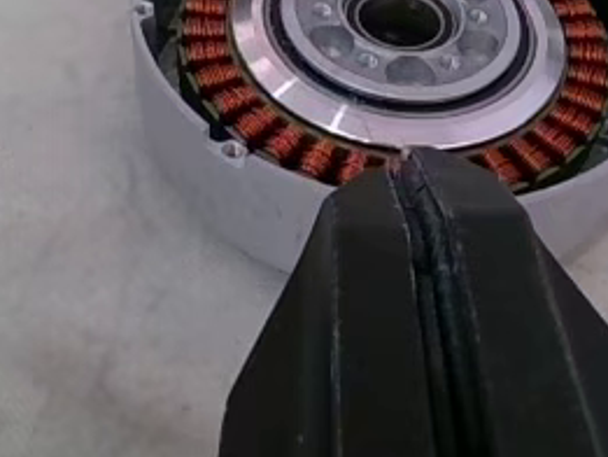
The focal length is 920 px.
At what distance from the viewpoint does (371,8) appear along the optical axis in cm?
16.4

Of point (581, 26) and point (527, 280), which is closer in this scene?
point (527, 280)

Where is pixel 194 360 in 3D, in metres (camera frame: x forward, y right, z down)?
(0.146, -0.017, 0.020)

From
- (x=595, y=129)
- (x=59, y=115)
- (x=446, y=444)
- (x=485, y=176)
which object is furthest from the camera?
(x=59, y=115)

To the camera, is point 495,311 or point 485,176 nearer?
point 495,311

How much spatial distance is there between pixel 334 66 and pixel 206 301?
0.145 feet

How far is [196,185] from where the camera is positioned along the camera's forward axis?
5.96 inches

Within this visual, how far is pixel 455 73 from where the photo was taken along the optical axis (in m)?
0.15

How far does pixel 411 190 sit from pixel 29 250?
8.8cm

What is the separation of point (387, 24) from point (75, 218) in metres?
0.07

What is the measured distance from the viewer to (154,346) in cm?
14.7

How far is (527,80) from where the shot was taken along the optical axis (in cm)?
15.4

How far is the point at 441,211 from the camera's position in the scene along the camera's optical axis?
3.20 inches

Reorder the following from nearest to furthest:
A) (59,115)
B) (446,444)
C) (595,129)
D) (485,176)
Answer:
(446,444) < (485,176) < (595,129) < (59,115)

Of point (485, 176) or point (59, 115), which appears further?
point (59, 115)

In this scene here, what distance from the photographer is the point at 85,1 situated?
19.3cm

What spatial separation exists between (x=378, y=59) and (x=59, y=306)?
0.218 ft

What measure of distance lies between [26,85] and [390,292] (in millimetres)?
126

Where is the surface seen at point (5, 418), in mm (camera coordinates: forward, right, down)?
(139, -44, 28)

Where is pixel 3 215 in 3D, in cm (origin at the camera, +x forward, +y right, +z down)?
(16.0, -5.2, -0.2)

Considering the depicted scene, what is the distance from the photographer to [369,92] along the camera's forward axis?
0.491 ft

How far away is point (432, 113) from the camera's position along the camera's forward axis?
0.15 meters

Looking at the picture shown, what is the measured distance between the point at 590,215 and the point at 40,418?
9.2 centimetres
